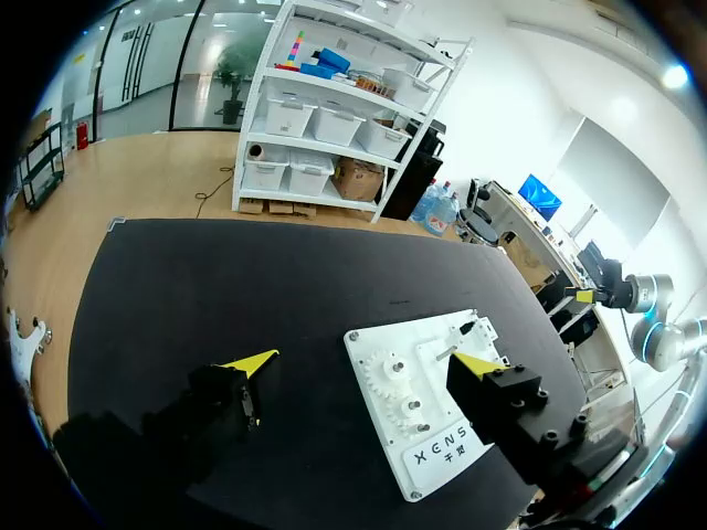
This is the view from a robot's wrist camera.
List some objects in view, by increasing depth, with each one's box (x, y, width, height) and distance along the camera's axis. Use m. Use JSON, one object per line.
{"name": "white gear board", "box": [344, 309, 159, 193], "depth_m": 0.229}
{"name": "white plastic bin", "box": [265, 91, 52, 46], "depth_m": 1.001}
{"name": "white metal shelf", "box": [247, 117, 153, 52], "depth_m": 1.015}
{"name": "white plastic bin", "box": [383, 68, 51, 42], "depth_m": 1.090}
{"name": "white metal shelf", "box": [264, 67, 160, 54], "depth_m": 1.148}
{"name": "white plastic bin", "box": [313, 102, 53, 44], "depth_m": 1.156}
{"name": "white plastic bin", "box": [243, 146, 46, 44], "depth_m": 1.235}
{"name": "white plastic bin", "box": [357, 118, 54, 42], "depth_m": 1.308}
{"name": "cardboard box", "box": [239, 198, 25, 16], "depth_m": 1.324}
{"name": "white plastic bin", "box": [289, 151, 46, 46], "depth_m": 1.335}
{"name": "cardboard box", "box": [268, 200, 25, 14], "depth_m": 1.439}
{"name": "cardboard box", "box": [331, 157, 53, 44], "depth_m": 1.529}
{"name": "cardboard box", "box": [293, 203, 23, 16], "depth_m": 1.537}
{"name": "white metal shelf", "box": [241, 171, 137, 41], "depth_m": 1.571}
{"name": "large water bottle", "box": [424, 192, 36, 44], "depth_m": 1.899}
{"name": "computer monitor", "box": [519, 174, 43, 47], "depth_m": 2.313}

